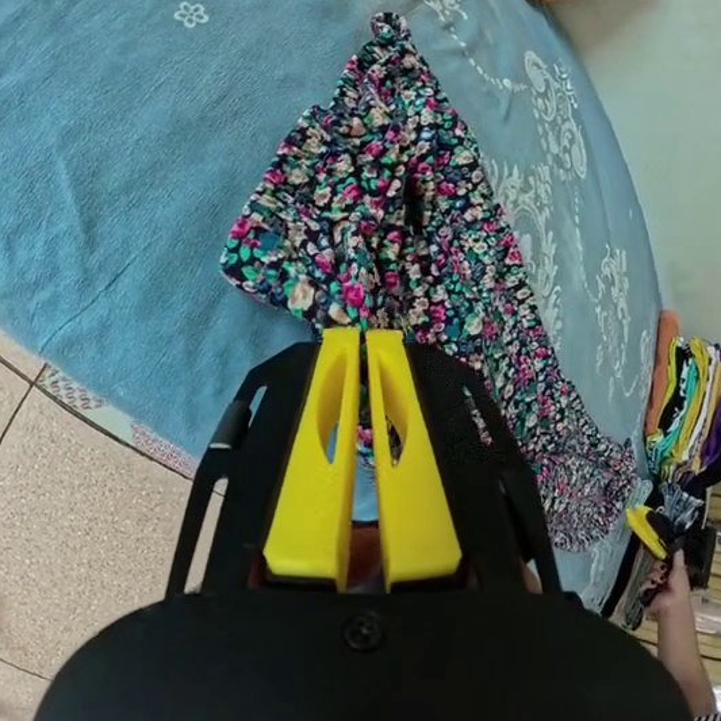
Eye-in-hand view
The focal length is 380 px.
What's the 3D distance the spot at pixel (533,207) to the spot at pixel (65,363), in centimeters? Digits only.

53.0

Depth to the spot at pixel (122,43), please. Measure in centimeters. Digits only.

15.2

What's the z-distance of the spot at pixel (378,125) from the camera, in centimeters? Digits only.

25.6

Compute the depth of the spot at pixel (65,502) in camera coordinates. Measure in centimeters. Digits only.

59.9

